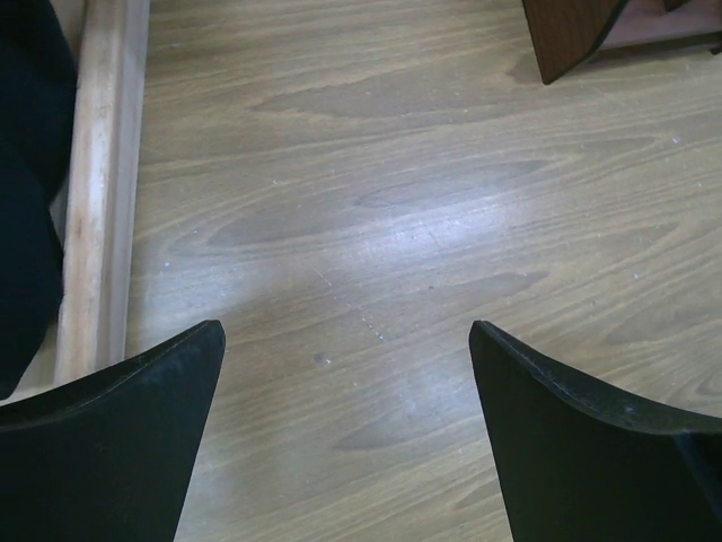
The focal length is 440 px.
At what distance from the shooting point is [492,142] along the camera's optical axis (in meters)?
0.321

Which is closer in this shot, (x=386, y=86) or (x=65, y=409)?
(x=65, y=409)

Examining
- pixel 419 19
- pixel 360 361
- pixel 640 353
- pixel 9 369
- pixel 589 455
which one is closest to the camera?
pixel 589 455

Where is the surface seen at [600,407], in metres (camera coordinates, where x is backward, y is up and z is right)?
(-0.078, -0.023, 0.042)

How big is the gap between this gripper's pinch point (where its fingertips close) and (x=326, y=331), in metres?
0.136

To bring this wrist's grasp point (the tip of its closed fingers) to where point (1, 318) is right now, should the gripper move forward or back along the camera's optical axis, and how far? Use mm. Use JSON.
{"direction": "forward", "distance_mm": 27}

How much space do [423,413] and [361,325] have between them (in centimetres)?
7.3

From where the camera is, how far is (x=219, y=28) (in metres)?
0.277

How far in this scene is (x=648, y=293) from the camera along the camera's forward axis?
34.9 cm

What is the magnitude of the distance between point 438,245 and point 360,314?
0.073 m

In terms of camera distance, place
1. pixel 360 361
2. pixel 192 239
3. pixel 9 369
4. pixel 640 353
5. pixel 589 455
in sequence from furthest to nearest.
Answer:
1. pixel 640 353
2. pixel 360 361
3. pixel 192 239
4. pixel 9 369
5. pixel 589 455

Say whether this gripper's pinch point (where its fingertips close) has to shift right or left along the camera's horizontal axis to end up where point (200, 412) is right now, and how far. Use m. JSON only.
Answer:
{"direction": "left", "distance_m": 0.042}

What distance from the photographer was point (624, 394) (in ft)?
0.286

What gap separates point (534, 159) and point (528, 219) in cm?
4.6

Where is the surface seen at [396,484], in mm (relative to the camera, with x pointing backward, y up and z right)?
(-289, -137, 21)

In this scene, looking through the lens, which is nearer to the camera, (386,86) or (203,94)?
(203,94)

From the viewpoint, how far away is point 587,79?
13.62 inches

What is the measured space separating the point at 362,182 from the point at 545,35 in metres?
0.178

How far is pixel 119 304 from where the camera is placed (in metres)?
0.237

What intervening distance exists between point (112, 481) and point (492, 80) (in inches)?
13.17

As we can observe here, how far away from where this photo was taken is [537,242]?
1.070 feet

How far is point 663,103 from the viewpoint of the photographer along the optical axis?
0.365 meters

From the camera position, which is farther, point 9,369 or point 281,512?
point 281,512

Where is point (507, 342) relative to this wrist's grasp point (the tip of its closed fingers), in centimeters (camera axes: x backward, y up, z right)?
(2.6, 0.0, 4.6)

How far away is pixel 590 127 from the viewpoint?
0.344m

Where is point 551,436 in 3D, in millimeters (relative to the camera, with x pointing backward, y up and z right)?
(-89, -32, 38)
